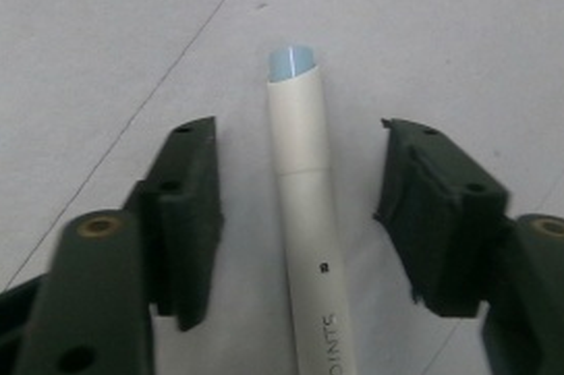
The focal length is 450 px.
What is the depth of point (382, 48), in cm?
10.9
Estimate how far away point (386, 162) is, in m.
0.101
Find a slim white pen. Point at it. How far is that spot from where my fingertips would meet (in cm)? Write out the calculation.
Where the fingertips would meet: pixel (291, 179), depth ≈ 10.8 cm
Slim white pen: pixel (316, 264), depth ≈ 9.6 cm
Ahead = object depth − fingertip depth = 9.6 − 10.8 = -1.2 cm
Right of the fingertips ≈ 0.5 cm
Down from the fingertips ≈ 1.9 cm
Distance = √(ahead² + right² + down²) = √((-1.2)² + 0.5² + 1.9²) = 2.3 cm
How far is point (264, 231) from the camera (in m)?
0.107
